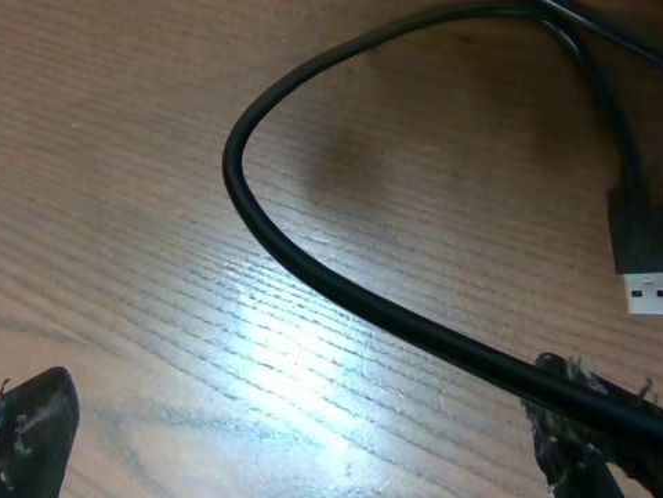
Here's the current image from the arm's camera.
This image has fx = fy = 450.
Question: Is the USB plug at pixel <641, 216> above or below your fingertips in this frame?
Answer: above

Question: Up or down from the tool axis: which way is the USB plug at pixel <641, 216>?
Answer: up

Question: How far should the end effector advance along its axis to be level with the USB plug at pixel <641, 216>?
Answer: 61 millimeters

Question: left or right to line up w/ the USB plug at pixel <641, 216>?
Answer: right

